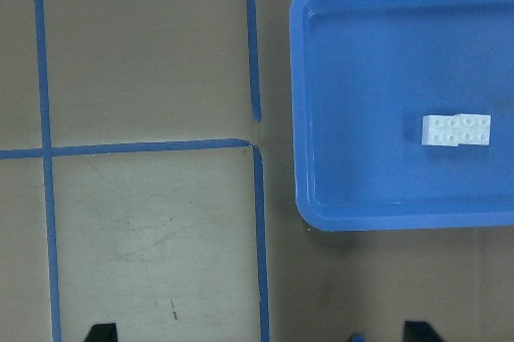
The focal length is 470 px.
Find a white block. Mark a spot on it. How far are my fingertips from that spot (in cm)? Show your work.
Where the fingertips would meet: at (262, 327), depth ≈ 16.0 cm
White block: at (439, 127), depth ≈ 49.8 cm
Forward = object depth - fingertip depth = 49.8 - 16.0 = 33.8 cm
Right of the fingertips ≈ 21.5 cm
Down from the fingertips ≈ -9.2 cm
Total distance = √(forward² + right² + down²) = √(33.8² + 21.5² + (-9.2)²) = 41.1 cm
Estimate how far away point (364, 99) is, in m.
0.520
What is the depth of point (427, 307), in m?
0.525
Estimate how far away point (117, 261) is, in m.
0.538
